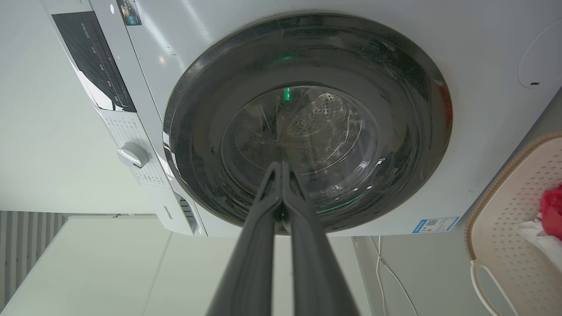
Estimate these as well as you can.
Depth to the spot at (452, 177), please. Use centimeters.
49.4
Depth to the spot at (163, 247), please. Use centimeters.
130.1
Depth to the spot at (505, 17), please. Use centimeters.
28.8
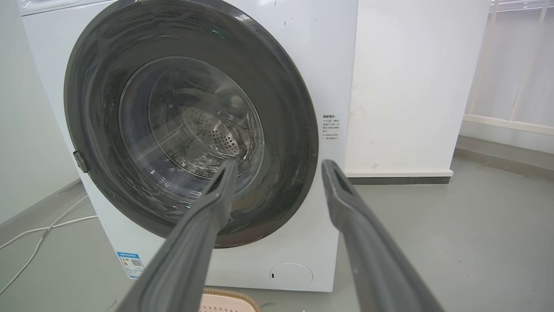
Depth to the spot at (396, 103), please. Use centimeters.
87.4
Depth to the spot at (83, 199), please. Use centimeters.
114.8
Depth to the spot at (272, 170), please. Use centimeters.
40.7
